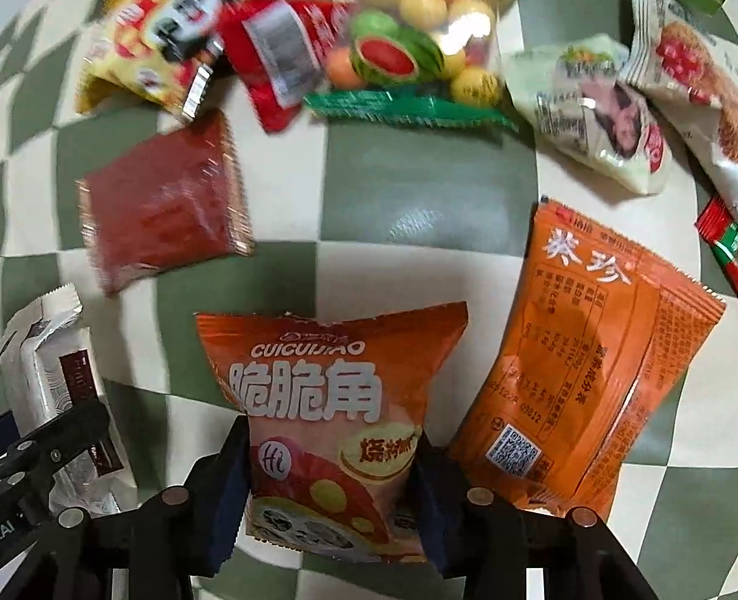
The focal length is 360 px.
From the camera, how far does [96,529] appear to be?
5.3 cm

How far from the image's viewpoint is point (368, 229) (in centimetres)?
11.2

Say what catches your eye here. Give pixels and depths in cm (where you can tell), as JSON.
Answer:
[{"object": "yellow bag", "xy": [164, 37]}, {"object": "flat orange packet", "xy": [583, 380]}, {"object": "dark red flat packet", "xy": [164, 209], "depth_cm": 12.2}, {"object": "fruit candy bag", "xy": [418, 43]}, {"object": "orange puffed snack bag", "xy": [329, 398], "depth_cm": 9.1}]

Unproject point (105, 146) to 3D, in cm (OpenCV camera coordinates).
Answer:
(-11.7, -7.5, 12.5)

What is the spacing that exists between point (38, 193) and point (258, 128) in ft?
0.49

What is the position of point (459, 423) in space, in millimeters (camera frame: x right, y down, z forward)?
(31, 41, 116)

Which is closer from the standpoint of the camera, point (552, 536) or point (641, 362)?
point (552, 536)

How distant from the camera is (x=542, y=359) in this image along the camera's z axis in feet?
0.34

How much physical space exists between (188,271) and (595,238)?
14.3 cm

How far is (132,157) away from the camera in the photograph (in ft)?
0.40

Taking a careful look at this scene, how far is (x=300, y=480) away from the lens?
8.9 cm

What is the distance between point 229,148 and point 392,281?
0.07 metres

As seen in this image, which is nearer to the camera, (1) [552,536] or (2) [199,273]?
(1) [552,536]

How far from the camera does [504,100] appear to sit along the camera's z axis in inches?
4.00

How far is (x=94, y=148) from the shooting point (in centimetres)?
12.6

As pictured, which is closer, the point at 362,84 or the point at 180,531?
the point at 180,531

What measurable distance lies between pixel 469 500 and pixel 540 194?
0.292 feet

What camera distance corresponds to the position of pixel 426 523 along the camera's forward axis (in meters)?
0.08
